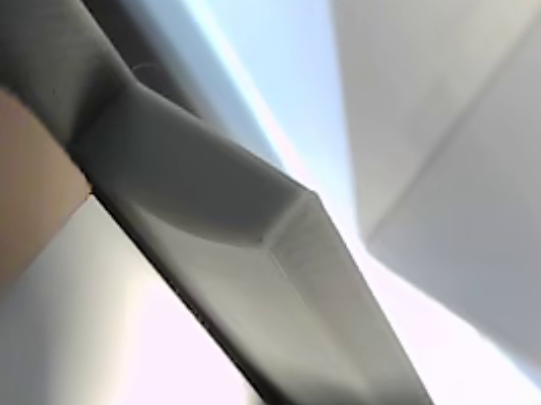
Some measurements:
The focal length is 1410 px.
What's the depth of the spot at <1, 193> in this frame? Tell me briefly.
Maybe 10.5 centimetres.
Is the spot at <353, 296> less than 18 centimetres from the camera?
Yes
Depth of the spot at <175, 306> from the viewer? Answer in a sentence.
It's roughly 12.8 centimetres from the lens.
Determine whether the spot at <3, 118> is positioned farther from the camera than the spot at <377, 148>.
No
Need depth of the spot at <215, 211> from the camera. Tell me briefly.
Somewhere near 11.0 centimetres.
